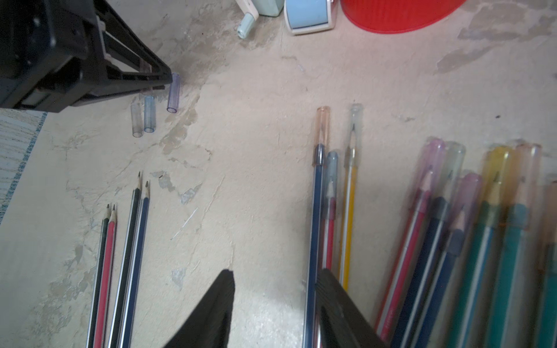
Input: Looking at this frame, should the TCP go left to align with the dark blue capped pencil near (315, 210)?
Output: no
Input: Would a 4 cm advance of the TCP along its approach vector fall short of the dark blue capped pencil near (315, 210)?
Output: yes
